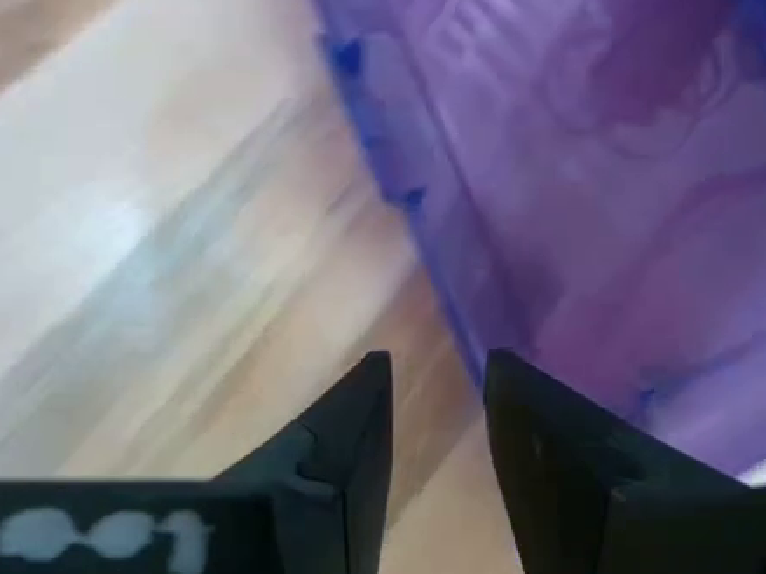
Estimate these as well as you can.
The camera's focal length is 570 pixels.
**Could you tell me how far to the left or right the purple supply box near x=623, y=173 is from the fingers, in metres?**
right 0.055

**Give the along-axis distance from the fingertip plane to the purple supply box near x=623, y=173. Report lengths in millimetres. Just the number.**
63

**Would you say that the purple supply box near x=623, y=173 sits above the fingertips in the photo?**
yes

